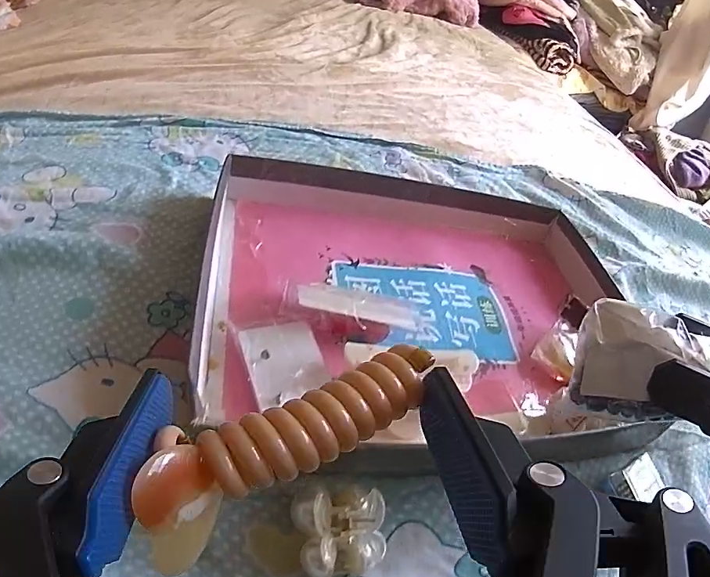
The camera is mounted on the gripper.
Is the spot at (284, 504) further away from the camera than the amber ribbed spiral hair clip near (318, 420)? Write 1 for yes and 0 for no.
1
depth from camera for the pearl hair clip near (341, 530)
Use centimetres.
It's 18.1 cm away.
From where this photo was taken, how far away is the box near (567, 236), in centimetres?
The box near (567, 236) sits about 40.0 cm away.
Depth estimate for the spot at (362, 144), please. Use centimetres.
Maybe 48.1 cm.
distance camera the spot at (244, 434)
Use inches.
Approximately 3.9 in.
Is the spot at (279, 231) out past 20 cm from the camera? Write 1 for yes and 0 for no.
1
